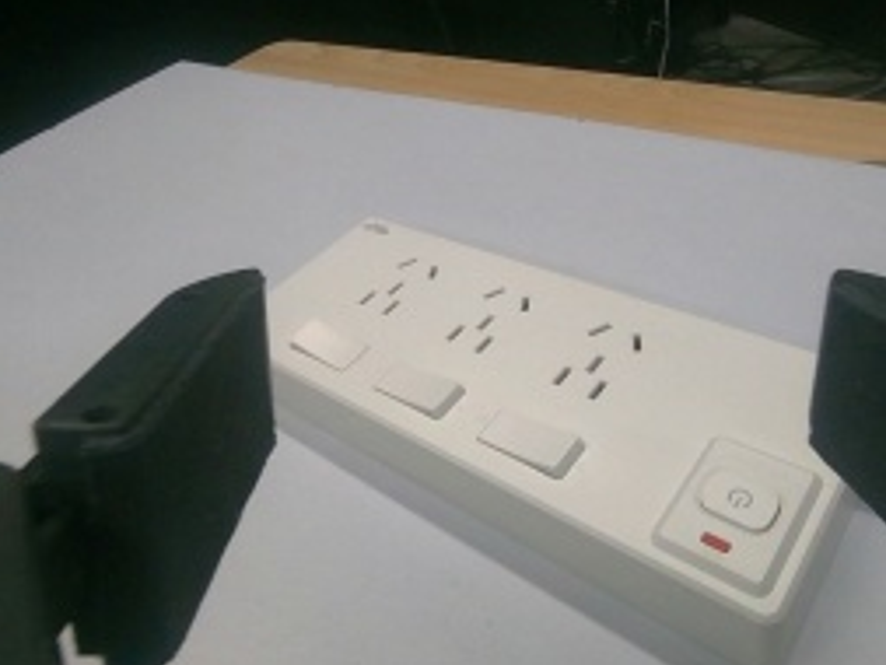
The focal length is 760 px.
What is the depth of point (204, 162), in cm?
48.8
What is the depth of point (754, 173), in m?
0.36
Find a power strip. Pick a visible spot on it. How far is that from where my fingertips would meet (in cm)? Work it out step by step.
Where the fingertips would meet: pixel (518, 310), depth ≈ 11.2 cm
Power strip: pixel (597, 414), depth ≈ 22.2 cm
Ahead = object depth - fingertip depth = 22.2 - 11.2 = 11.0 cm
Right of the fingertips ≈ 3.2 cm
Down from the fingertips ≈ 3.7 cm
Straight-line distance = √(ahead² + right² + down²) = √(11.0² + 3.2² + 3.7²) = 12.0 cm
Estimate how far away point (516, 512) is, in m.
0.21
